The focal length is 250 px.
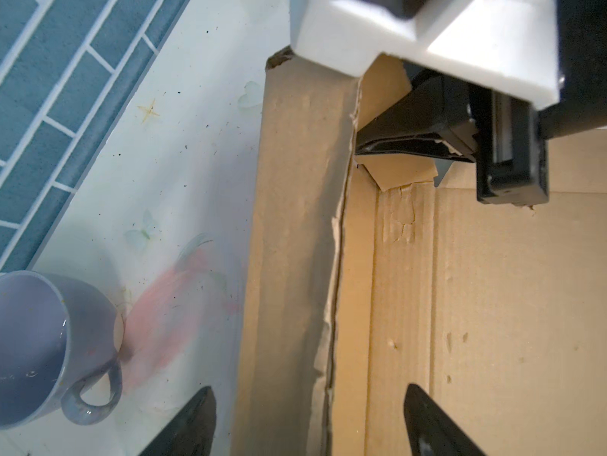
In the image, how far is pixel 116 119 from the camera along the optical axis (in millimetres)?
364

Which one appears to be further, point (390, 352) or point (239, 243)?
point (239, 243)

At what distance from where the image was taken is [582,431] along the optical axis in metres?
0.18

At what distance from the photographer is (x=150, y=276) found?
0.952 feet

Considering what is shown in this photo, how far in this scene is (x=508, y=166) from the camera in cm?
9.7

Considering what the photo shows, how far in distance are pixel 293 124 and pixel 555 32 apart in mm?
88

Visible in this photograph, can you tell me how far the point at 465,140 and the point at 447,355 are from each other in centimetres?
17.7

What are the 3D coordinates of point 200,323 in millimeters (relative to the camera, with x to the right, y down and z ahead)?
(-109, 96, 267)

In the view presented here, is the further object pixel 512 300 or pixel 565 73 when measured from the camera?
pixel 512 300

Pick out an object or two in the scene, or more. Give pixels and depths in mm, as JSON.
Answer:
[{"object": "table", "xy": [173, 177], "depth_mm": 315}, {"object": "paper box", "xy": [505, 295], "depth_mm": 213}]

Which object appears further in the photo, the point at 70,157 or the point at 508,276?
the point at 70,157

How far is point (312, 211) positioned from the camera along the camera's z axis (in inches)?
3.70

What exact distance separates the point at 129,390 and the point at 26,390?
0.274 feet

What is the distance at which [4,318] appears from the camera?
0.24 meters

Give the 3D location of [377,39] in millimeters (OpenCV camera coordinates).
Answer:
(19, -44, 68)

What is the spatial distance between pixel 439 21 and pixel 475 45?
2.0 cm

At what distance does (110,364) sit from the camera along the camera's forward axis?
0.801 ft

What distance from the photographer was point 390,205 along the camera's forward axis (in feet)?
0.81
